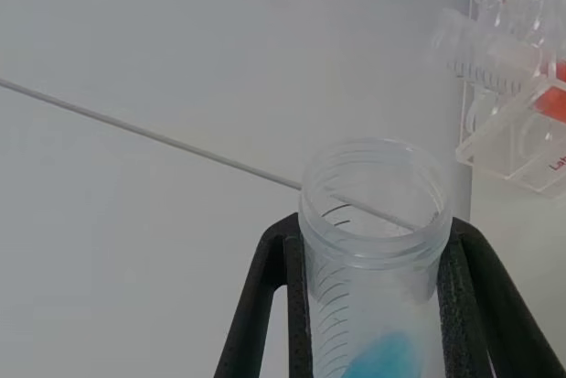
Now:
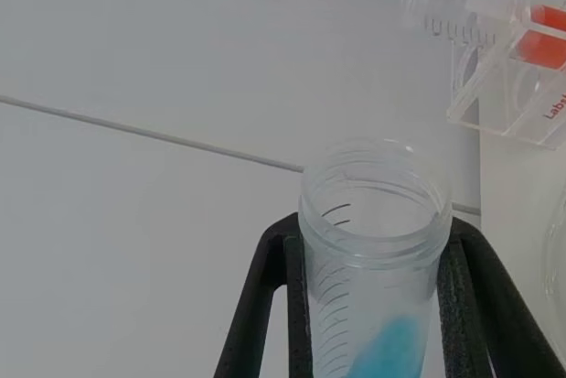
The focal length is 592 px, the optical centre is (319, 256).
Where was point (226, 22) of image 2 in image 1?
[232, 25]
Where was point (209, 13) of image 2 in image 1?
[216, 13]
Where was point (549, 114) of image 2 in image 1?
[554, 165]
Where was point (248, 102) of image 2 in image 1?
[248, 110]
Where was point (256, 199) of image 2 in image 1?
[249, 212]
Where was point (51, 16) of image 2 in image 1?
out of view
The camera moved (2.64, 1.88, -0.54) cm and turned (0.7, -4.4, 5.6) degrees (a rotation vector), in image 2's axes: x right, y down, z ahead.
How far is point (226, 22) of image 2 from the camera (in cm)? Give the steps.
Match in image 1: (232, 25)
Lens distortion: small
With the camera's turn undone = (232, 25) rotated by (-0.7, 4.4, -5.6) degrees = (257, 43)
Shift in x = 257 - 226 = 31 px
Pixels from centre = 257 - 319 = -62 px
Depth = (focal length * move right - pixels from centre * move ahead) / shift = (592 * 2.64 - (-62) * (-0.54)) / 31 = (1562.88 - 33.48) / 31 = 1529.4 / 31 = 49.3 cm
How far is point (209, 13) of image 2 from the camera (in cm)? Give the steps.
Match in image 1: (216, 13)
Lens distortion: small
With the camera's turn undone = (216, 13) rotated by (-0.7, 4.4, -5.6) degrees = (240, 33)
Shift in x = 240 - 209 = 31 px
Pixels from centre = 240 - 319 = -79 px
Depth = (focal length * move right - pixels from centre * move ahead) / shift = (592 * 2.64 - (-79) * (-0.54)) / 31 = (1562.88 - 42.66) / 31 = 1520.22 / 31 = 49.0 cm
